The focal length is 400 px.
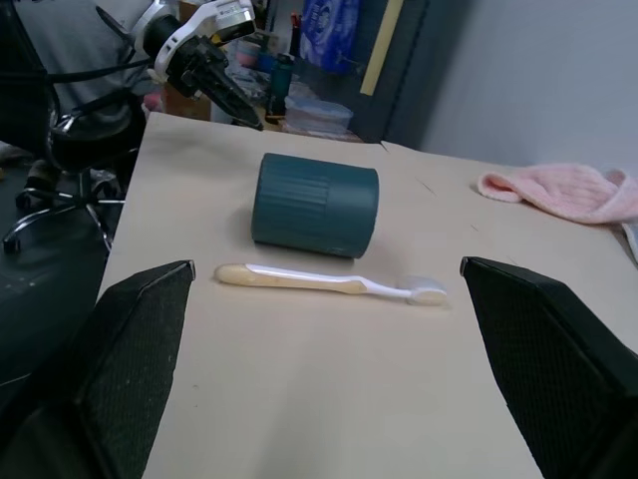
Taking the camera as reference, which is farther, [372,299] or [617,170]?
[617,170]

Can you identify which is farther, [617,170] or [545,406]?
[617,170]

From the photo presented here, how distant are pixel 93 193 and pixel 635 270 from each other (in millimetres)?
1411

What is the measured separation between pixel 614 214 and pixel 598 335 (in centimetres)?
70.5

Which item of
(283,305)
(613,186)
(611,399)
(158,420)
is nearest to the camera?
(611,399)

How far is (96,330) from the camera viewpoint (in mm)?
62

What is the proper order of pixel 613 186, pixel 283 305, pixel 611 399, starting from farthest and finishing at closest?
pixel 613 186, pixel 283 305, pixel 611 399

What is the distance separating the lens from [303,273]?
294 mm

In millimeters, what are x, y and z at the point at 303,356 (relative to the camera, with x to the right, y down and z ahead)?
(-6, 73, 240)

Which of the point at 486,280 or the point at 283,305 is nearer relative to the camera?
the point at 486,280

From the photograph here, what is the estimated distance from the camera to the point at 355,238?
12.56 inches

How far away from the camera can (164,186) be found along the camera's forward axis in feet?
1.278

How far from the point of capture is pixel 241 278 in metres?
0.284

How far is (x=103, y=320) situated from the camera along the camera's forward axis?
6.5 cm

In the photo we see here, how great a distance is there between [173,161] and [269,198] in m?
0.187

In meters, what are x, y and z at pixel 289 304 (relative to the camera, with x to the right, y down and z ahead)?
(-0.017, 0.048, 0.282)

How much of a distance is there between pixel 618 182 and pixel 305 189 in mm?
682

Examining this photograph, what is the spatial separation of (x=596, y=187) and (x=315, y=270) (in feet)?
1.868

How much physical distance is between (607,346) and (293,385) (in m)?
0.181

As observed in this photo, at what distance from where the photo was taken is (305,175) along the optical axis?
0.320 meters

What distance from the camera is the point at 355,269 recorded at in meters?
0.342

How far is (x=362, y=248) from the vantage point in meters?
0.325

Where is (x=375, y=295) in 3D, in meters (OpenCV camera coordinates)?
(0.049, 0.047, 0.315)
